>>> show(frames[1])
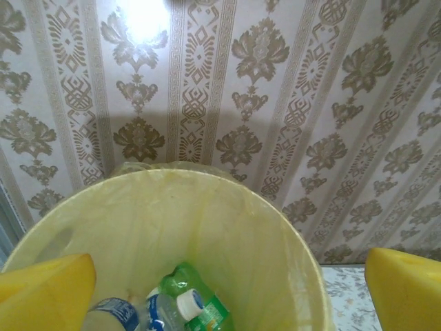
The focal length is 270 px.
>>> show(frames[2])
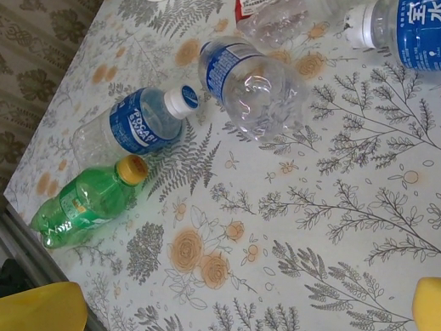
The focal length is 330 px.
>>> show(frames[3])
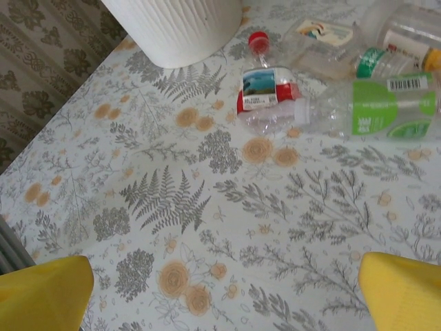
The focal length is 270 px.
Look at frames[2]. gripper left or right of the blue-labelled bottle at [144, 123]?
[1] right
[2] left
1
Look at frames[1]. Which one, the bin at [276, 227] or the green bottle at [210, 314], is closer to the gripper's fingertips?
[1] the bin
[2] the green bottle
1
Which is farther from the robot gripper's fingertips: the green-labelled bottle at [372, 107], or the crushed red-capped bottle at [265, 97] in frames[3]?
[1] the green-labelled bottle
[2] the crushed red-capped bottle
2
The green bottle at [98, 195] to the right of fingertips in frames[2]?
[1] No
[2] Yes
1
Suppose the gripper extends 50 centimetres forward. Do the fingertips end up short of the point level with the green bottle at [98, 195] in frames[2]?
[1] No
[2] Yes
1
